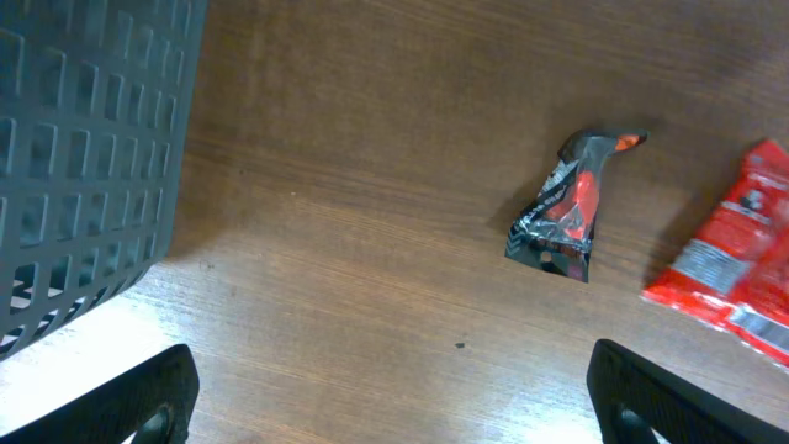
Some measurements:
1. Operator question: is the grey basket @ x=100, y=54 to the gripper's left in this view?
yes
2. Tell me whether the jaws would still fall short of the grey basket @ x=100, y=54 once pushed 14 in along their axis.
no
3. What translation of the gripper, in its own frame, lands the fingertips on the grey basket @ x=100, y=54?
6.6 in to the left, 2.3 in up, 6.8 in forward
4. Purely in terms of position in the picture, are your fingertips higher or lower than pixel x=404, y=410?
higher
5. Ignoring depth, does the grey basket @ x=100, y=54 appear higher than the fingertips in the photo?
yes
